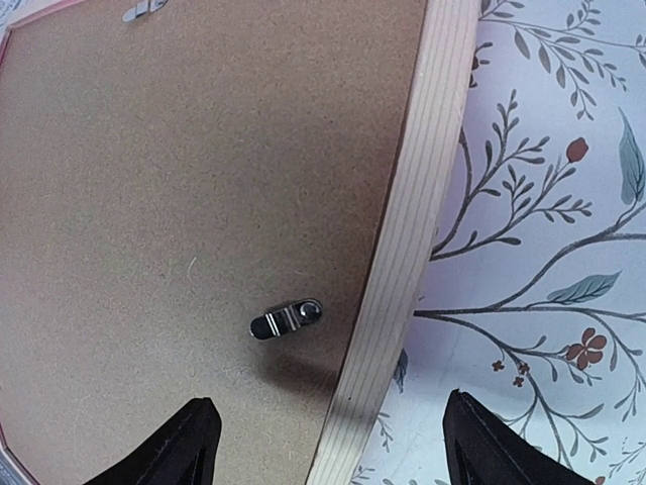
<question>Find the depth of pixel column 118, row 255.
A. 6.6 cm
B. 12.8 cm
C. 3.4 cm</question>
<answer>B</answer>
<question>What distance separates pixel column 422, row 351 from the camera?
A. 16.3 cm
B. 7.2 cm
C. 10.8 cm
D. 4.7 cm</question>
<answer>C</answer>
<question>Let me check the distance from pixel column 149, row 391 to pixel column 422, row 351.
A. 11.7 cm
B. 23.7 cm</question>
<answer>A</answer>
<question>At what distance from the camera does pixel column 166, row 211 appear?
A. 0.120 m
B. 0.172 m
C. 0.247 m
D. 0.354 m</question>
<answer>A</answer>
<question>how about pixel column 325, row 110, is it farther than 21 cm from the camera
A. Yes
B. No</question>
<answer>B</answer>
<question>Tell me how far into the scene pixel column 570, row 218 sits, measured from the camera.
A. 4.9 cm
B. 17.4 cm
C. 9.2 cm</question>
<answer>C</answer>
